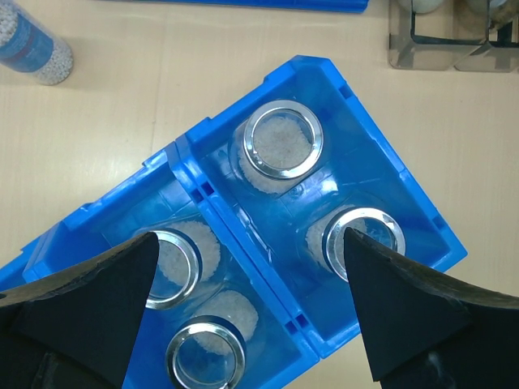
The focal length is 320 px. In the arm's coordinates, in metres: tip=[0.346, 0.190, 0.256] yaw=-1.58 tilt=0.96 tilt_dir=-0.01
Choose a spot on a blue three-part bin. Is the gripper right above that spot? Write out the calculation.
Blue three-part bin: pixel (272, 215)
Spot straight below the gripper: (257, 229)
Offset right in the image ≈ 0.019 m
Offset up in the image ≈ 0.017 m
Image right, in the arm's axes = (cos(yaw), sin(yaw)) = (cos(-1.58), sin(-1.58)) = (-0.009, -1.000)
Image up, in the arm's axes = (-sin(yaw), cos(yaw)) = (1.000, -0.009)
Move = offset right × image right + offset up × image up = 0.019 × (-0.009, -1.000) + 0.017 × (1.000, -0.009) = (0.017, -0.019) m
Goal = tip + move = (0.346, 0.190) + (0.017, -0.019) = (0.363, 0.171) m
Length of the move = √(0.017² + (-0.019)²) = 0.025 m
Lined up (within 0.02 m)? 0.025 ≥ 0.02, so no
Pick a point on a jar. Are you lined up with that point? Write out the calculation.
Jar: pixel (276, 146)
Spot straight below the gripper: (257, 229)
Offset right in the image ≈ 0.019 m
Offset up in the image ≈ 0.072 m
Image right, in the arm's axes = (cos(yaw), sin(yaw)) = (cos(-1.58), sin(-1.58)) = (-0.009, -1.000)
Image up, in the arm's axes = (-sin(yaw), cos(yaw)) = (1.000, -0.009)
Move = offset right × image right + offset up × image up = 0.019 × (-0.009, -1.000) + 0.072 × (1.000, -0.009) = (0.072, -0.020) m
Goal = tip + move = (0.346, 0.190) + (0.072, -0.020) = (0.418, 0.170) m
Length of the move = √(0.072² + (-0.020)²) = 0.075 m
Lined up (within 0.02 m)? 0.075 ≥ 0.02, so no
